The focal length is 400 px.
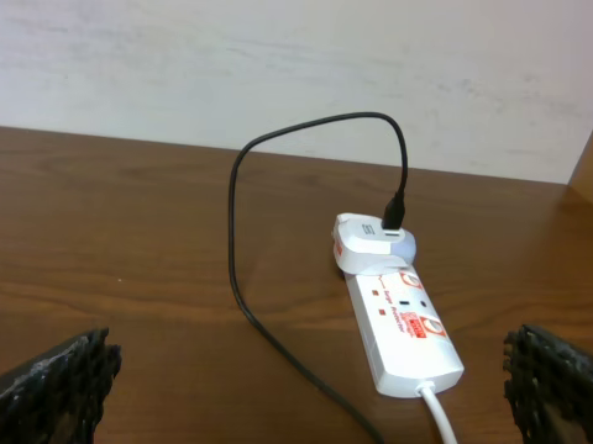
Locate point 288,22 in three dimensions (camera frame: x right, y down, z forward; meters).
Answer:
(-0.010, -0.262, 0.522)

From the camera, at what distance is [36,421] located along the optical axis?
0.243ft

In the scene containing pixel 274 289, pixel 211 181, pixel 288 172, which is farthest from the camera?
pixel 288 172

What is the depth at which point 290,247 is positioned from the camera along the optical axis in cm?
40.9

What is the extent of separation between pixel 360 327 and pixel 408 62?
1.327ft

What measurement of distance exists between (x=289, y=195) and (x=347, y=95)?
18.8 cm

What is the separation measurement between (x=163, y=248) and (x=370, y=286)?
0.195 meters

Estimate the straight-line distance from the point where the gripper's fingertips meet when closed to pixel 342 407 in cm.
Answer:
19.2

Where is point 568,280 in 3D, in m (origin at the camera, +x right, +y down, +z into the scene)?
(0.298, 0.064, 0.432)

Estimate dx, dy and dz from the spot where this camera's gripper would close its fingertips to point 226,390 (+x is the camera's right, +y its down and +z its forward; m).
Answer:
(-0.047, 0.076, 0.168)

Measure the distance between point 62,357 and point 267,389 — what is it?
8.01 inches

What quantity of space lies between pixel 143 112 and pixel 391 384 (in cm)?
48.8

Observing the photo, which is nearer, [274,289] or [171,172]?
[274,289]

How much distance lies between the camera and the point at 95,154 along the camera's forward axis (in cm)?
53.9

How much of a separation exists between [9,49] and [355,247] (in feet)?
1.681

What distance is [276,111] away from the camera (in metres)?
0.583

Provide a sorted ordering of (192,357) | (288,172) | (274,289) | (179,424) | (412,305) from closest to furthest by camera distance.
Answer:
(179,424) → (192,357) → (412,305) → (274,289) → (288,172)

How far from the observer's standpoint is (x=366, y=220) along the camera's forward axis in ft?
1.270

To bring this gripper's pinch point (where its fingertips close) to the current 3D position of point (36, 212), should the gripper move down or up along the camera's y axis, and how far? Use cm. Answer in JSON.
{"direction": "up", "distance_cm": 4.4}

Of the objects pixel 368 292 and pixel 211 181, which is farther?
pixel 211 181

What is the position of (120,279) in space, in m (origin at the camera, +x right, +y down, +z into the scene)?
(-0.149, 0.049, 0.341)

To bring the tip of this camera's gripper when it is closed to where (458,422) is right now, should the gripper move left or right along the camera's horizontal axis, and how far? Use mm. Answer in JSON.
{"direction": "right", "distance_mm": 108}

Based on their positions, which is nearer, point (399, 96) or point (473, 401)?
point (473, 401)

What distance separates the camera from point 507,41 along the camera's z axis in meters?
0.556

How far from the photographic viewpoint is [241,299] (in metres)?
0.335

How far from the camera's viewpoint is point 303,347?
0.995 ft

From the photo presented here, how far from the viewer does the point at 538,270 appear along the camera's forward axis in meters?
0.440
